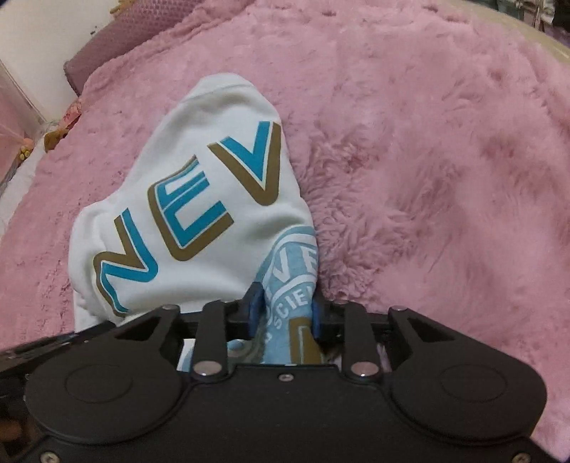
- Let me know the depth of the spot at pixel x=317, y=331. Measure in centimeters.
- The spot at pixel x=317, y=331 sits 9.0 centimeters from the camera.
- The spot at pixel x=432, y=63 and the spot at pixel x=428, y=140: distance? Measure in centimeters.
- distance from the spot at pixel x=432, y=63 to the spot at pixel x=428, y=140 is roughly 8.1 centimeters
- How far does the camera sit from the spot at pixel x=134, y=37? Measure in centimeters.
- Measured from the camera, the spot at pixel x=134, y=37 is 119.5 centimeters away.
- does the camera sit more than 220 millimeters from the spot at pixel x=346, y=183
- no
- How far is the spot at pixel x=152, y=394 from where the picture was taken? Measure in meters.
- The spot at pixel x=152, y=394 has a depth from the camera of 0.044 meters.
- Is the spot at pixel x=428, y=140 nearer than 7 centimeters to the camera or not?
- no
